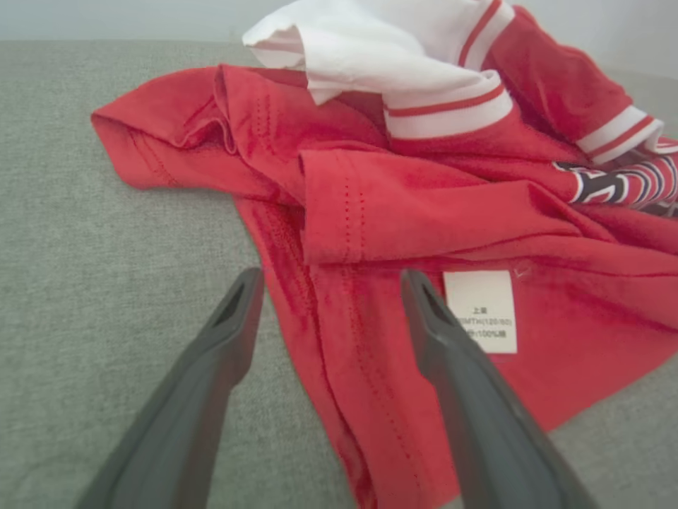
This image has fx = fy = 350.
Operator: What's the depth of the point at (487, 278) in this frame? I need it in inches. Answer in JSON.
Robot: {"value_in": 5.6}
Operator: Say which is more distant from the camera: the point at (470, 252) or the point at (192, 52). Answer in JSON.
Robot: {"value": "point at (192, 52)"}
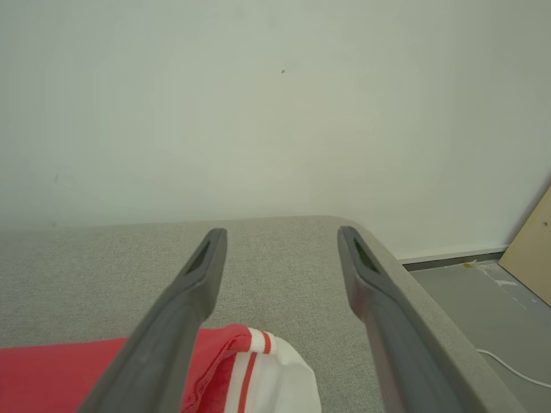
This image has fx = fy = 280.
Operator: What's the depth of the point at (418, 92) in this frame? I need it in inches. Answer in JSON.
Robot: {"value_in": 22.7}
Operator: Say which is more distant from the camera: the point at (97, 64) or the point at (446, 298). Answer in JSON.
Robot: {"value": "point at (446, 298)"}
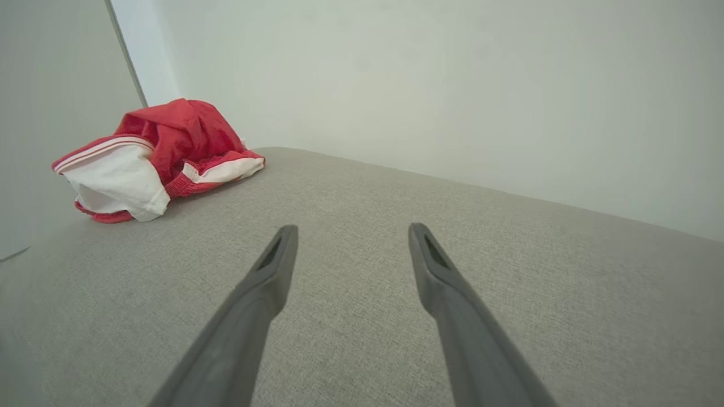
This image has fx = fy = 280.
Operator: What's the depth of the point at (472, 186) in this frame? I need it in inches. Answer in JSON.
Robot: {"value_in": 15.0}
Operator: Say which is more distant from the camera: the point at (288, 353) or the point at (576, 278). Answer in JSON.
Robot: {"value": "point at (576, 278)"}
